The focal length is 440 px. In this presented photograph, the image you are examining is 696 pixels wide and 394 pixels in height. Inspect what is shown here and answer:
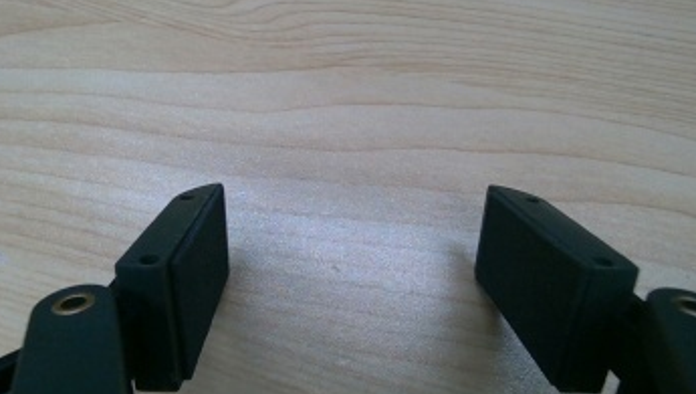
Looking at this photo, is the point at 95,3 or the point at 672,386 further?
the point at 95,3

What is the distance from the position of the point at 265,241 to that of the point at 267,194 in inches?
0.54

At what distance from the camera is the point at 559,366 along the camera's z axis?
0.237 feet

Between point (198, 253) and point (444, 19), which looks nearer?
point (198, 253)

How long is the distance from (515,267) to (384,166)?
0.174 feet

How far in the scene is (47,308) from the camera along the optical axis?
5.8 cm

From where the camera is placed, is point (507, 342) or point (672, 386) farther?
point (507, 342)

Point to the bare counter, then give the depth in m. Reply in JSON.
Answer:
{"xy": [315, 71], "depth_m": 0.141}

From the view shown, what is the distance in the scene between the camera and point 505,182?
5.03 inches

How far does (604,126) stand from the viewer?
14.0 centimetres

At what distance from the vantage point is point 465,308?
0.11 m

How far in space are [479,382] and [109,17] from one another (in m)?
0.16

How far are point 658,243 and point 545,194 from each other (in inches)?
1.22

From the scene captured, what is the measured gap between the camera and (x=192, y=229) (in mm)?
74

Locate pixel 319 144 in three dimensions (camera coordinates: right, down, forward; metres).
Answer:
(-0.008, -0.015, 0.129)

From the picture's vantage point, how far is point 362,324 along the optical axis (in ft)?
0.34

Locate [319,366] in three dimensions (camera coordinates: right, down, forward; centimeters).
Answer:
(-0.7, 3.9, 10.0)

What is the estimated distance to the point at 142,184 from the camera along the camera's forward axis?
11.7cm
